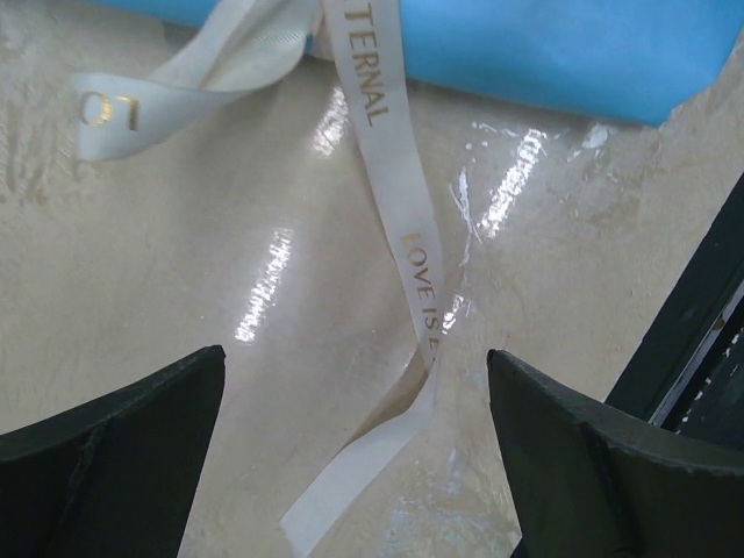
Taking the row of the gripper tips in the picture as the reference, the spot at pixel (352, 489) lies below it.
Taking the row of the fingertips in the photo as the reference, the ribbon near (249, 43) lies above it.
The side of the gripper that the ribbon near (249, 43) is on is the left.
